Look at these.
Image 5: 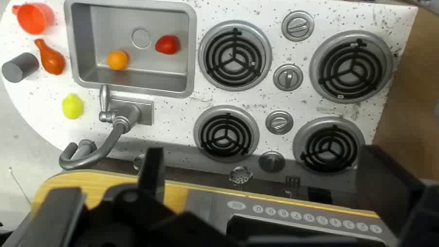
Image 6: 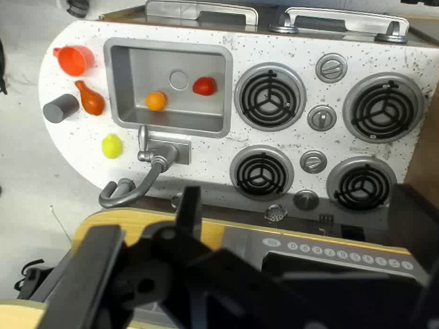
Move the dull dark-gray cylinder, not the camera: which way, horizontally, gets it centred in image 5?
right
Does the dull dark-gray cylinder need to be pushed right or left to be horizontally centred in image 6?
right
